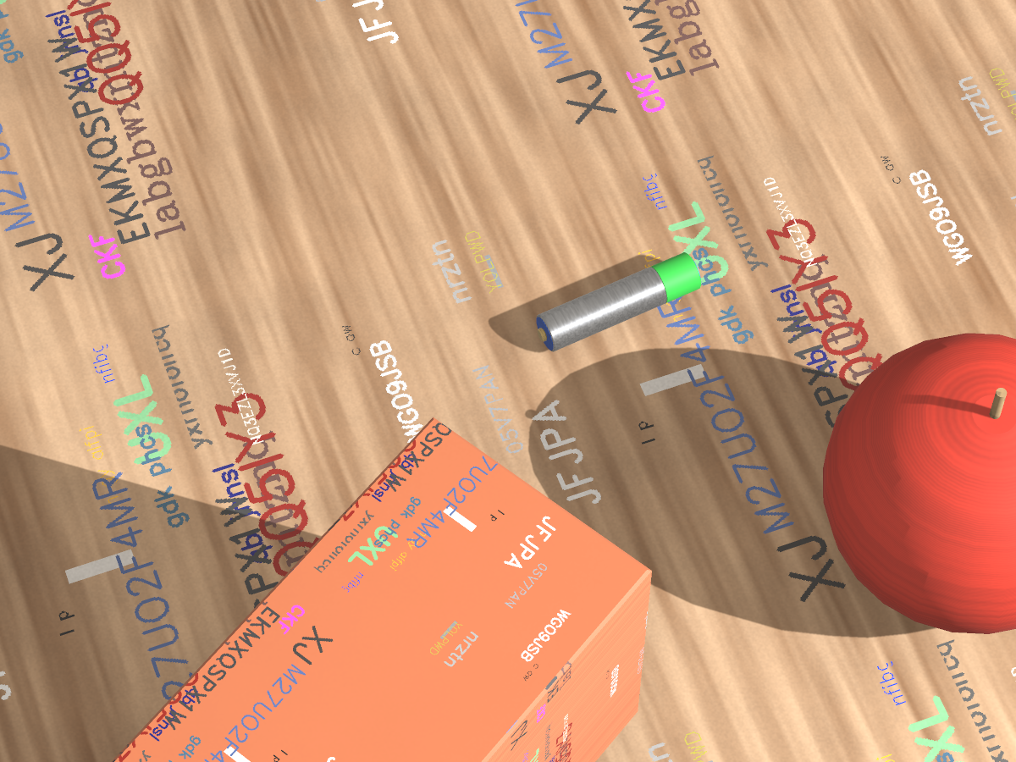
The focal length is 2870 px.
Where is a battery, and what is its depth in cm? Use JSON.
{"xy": [618, 301], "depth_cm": 74.9}
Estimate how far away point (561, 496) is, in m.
0.73
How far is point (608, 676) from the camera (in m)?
0.66
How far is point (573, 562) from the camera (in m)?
0.63
